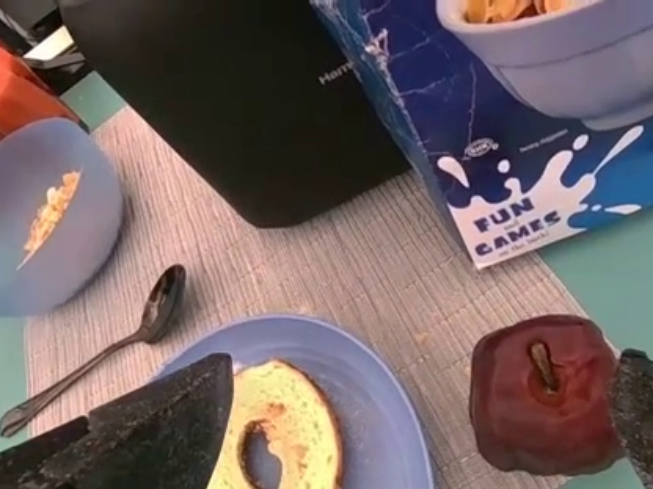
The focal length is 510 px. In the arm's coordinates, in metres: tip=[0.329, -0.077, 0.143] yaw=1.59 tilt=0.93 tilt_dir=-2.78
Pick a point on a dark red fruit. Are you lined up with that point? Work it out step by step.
Dark red fruit: pixel (547, 397)
Where the gripper would land if lowered vertically: (495, 441)
Error right in the picture ~ 0.020 m
Error up in the picture ~ 0.013 m
Picture right, in the arm's axes = (cos(yaw), sin(yaw)) = (cos(1.59), sin(1.59)) = (-0.019, 1.000)
Picture up, in the arm's axes = (-sin(yaw), cos(yaw)) = (-1.000, -0.019)
Move = error right * picture right + error up * picture up = 0.020 * (-0.019, 1.000) + 0.013 * (-1.000, -0.019) = (-0.013, 0.020) m
New position = tip + move = (0.329, -0.077) + (-0.013, 0.020) = (0.316, -0.057) m
Distance to move = sqrt((-0.013)**2 + 0.020**2) = 0.024 m
Lined up (within 0.02 m)? 0.024 >= 0.02, so no
